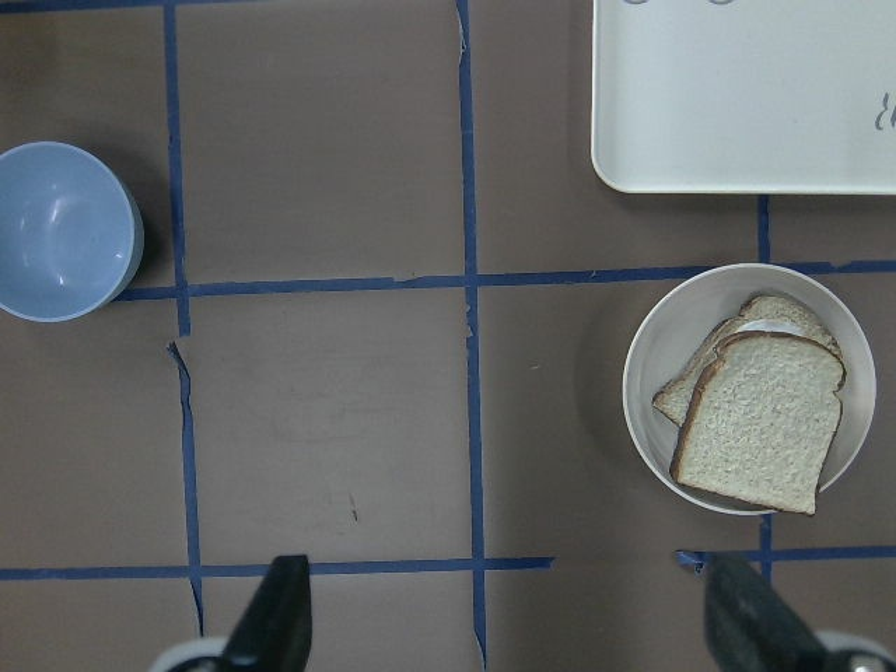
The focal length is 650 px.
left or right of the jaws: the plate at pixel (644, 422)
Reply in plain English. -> To grasp the plate at pixel (644, 422), the jaws have to slide right.
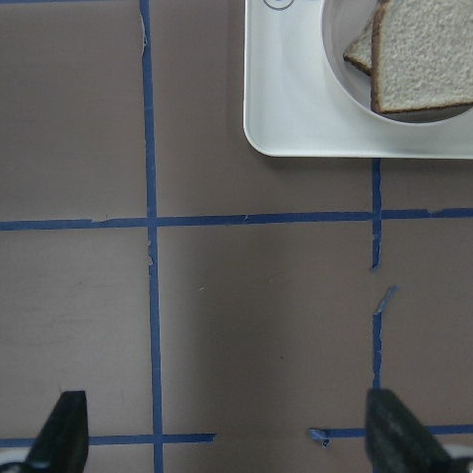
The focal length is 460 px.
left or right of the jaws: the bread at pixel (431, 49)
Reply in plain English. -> To grasp the bread at pixel (431, 49), the jaws have to slide right.
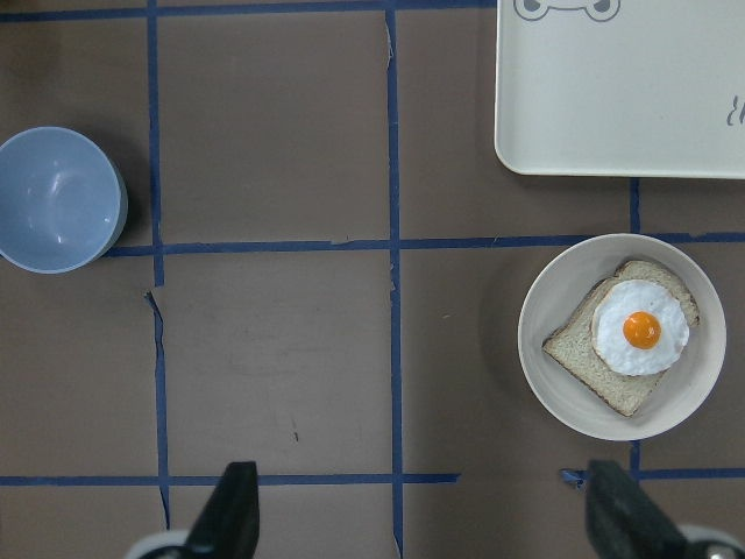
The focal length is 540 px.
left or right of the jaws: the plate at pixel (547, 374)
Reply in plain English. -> To grasp the plate at pixel (547, 374), the jaws have to slide right.
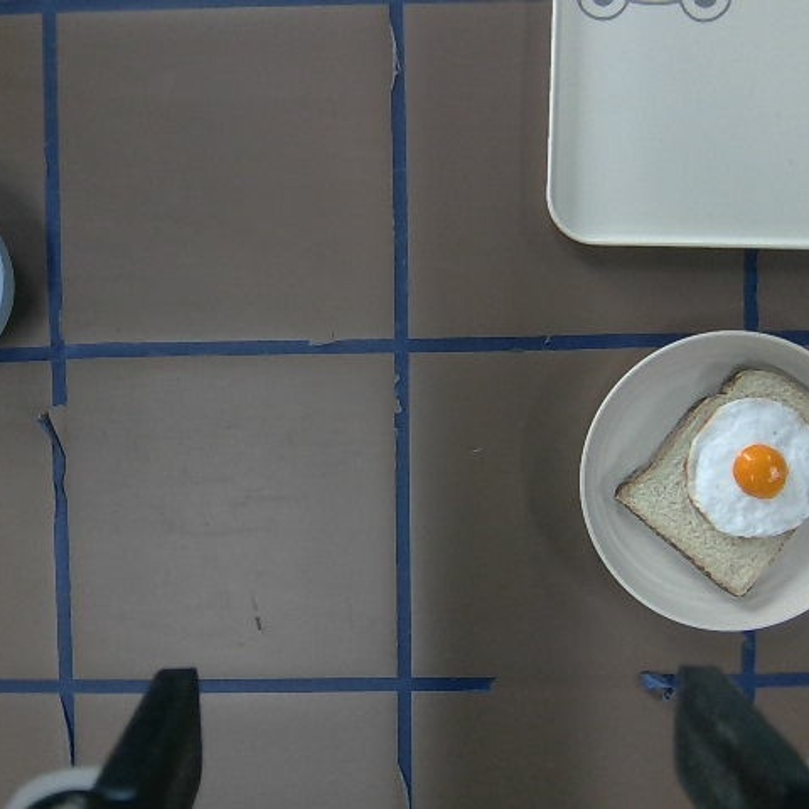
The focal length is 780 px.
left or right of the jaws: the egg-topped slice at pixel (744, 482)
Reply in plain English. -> To grasp the egg-topped slice at pixel (744, 482), the jaws have to slide right.
